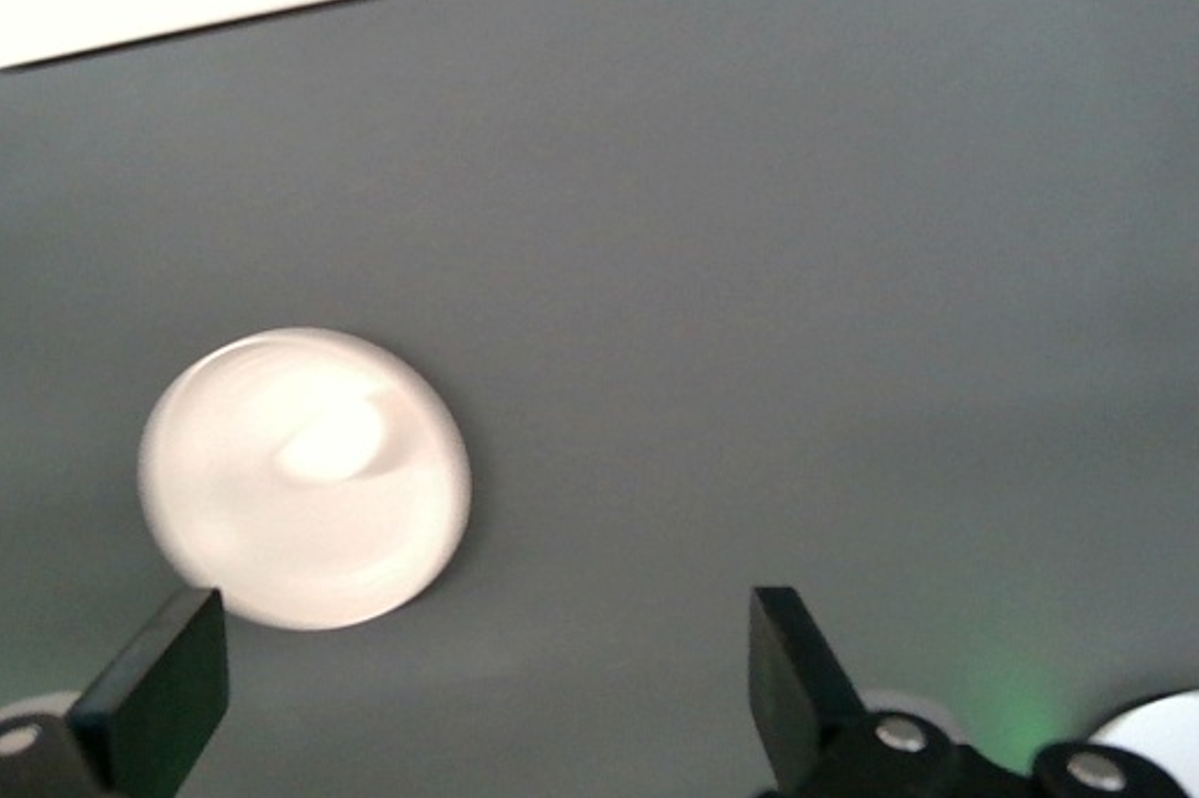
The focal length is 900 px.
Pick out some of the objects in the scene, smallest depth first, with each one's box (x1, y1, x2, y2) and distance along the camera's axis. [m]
- white round object: [139, 328, 470, 629], 0.573 m
- white round object: [859, 689, 970, 745], 0.589 m

